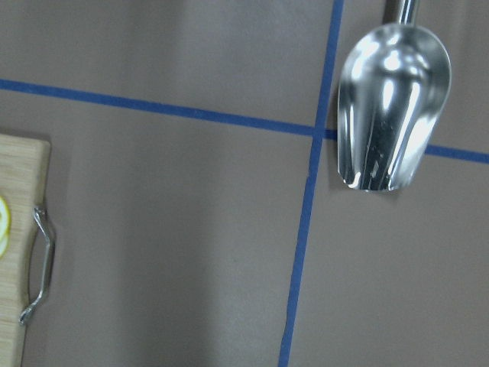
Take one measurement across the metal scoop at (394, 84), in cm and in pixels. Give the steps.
Real size: about 14.9 cm
Edge pixels: (350, 186), (419, 27)
Size in pixels = sqrt((419 - 350)^2 + (186 - 27)^2) = 173 px
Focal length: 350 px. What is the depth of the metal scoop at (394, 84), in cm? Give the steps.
Depth = focal length * real size / size in pixels = 350 * 14.9 / 173 = 30.1 cm
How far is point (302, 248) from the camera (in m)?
0.35
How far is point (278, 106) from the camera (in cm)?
35.0
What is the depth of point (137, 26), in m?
0.35
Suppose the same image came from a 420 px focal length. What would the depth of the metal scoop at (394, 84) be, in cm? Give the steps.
Depth = focal length * real size / size in pixels = 420 * 14.9 / 173 = 36.2 cm
